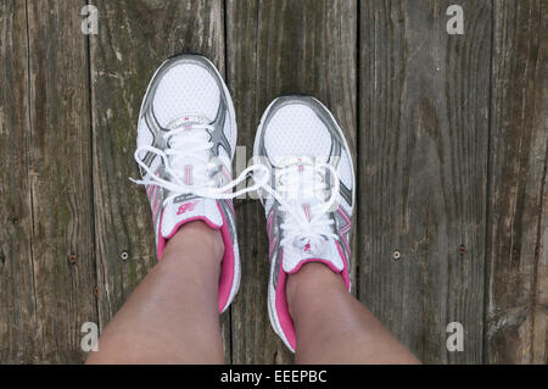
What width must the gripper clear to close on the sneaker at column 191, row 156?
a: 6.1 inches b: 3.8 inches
b: 3.8 inches
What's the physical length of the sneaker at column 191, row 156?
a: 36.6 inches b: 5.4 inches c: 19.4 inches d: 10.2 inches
d: 10.2 inches
